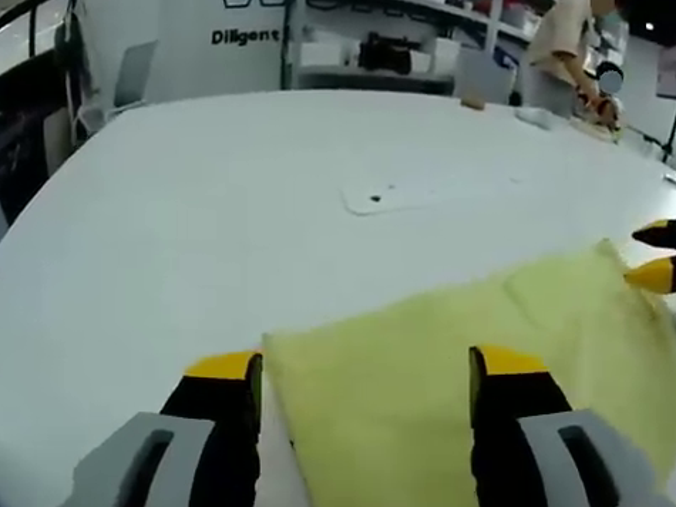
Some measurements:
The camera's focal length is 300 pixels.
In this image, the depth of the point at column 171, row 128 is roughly 47.2 centimetres.
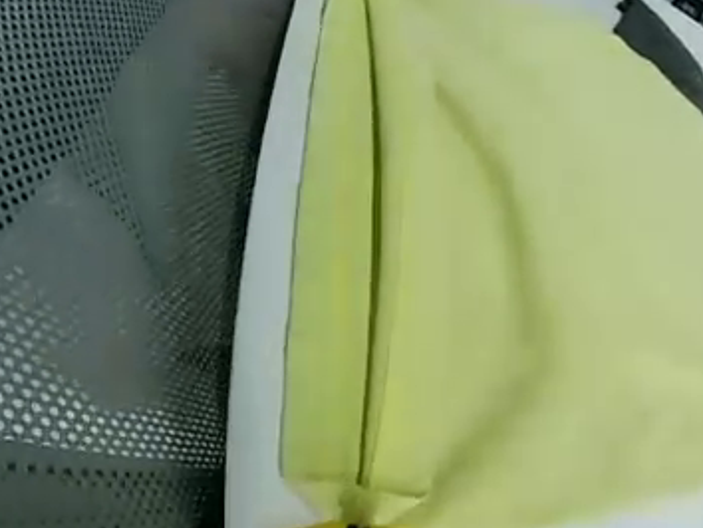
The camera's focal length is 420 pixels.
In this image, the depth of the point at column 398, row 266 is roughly 15.8 centimetres.
